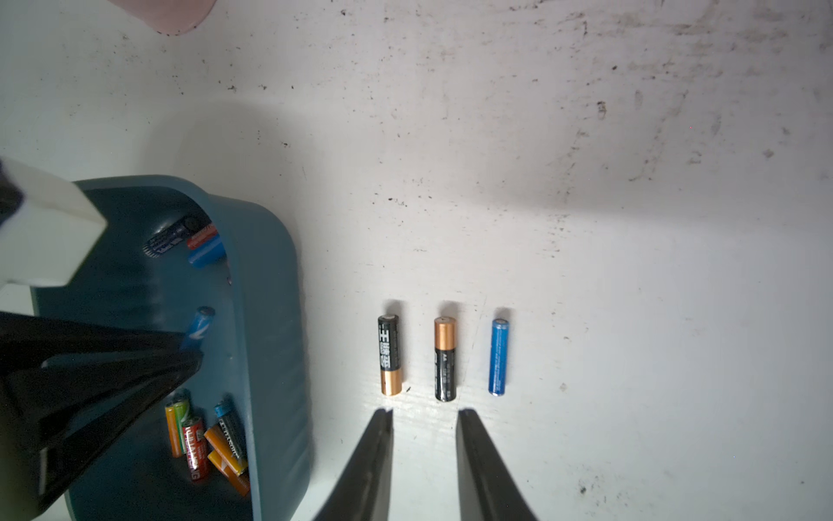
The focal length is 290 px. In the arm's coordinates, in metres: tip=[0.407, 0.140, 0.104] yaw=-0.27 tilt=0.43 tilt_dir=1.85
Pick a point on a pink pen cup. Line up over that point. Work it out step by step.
Pink pen cup: at (181, 16)
Going straight down, the gripper lands at: (451, 334)
Error right in the picture ≈ -0.191 m
Error up in the picture ≈ 0.193 m
Picture right, in the arm's axes = (cos(yaw), sin(yaw)) = (cos(-0.27), sin(-0.27)) = (0.964, -0.267)
Picture up, in the arm's axes = (-sin(yaw), cos(yaw)) = (0.267, 0.964)
Move = error right × picture right + error up × picture up = -0.191 × (0.964, -0.267) + 0.193 × (0.267, 0.964) = (-0.133, 0.237) m
Goal = tip + move = (0.407, 0.140) + (-0.133, 0.237) = (0.274, 0.377) m
Length of the move = √((-0.133)² + 0.237²) = 0.272 m
Lined up already (within 0.02 m)? 0.272 ≥ 0.02, so no
